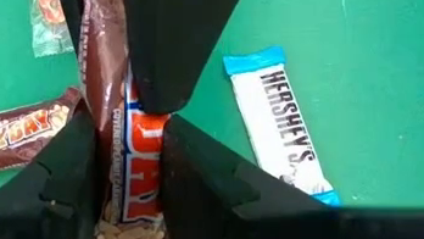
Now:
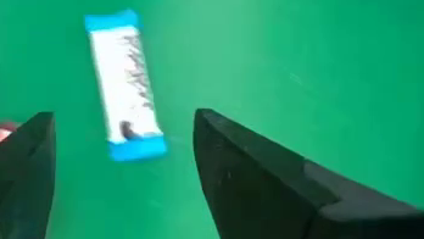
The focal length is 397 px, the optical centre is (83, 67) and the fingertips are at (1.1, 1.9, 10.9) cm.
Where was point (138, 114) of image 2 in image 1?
[298, 165]
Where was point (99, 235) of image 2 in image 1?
out of view
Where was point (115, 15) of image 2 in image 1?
[258, 54]
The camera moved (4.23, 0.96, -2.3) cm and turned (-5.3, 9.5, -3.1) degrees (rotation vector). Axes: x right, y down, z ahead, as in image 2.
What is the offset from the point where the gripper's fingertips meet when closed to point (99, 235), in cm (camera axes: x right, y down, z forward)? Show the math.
Match in image 1: out of view, so can't triangulate
Depth by eye: about 25.1 cm
Right of the camera = (x - centre x) * depth / focal length = (99 - 83) * 25.1 / 397 = 1.0 cm
Down from the camera = (y - centre y) * depth / focal length = (235 - 67) * 25.1 / 397 = 10.6 cm
Offset = (right, down, depth) - fingertips = (1.0, 10.6, 25.1) - (1.1, 1.9, 10.9) = (-0.1, 8.7, 14.2) cm
Would the fingertips close on that exact spot? no
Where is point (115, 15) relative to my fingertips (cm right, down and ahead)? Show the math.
Match in image 1: (258, 54)
Lens distortion: small
With the camera's turn undone = (258, 54) rotated by (5.3, -9.5, 3.1) degrees = (186, 26)
Disparity in x = 186 - 115 = 71 px
Pixels from centre = 186 - 83 = 103 px
Depth = (focal length * move right - pixels from centre * move ahead) / disparity = (397 * 4.23 - 103 * (-2.3)) / 71 = (1679.31 - (-236.9)) / 71 = 1916.21 / 71 = 27.0 cm
Right of the camera = (x - centre x) * depth / focal length = (115 - 83) * 27.0 / 397 = 2.2 cm
Down from the camera = (y - centre y) * depth / focal length = (15 - 67) * 27.0 / 397 = -3.5 cm
Offset = (right, down, depth) - fingertips = (2.2, -3.5, 27.0) - (1.1, 1.9, 10.9) = (1.1, -5.4, 16.1) cm
Would the fingertips close on that exact spot? no
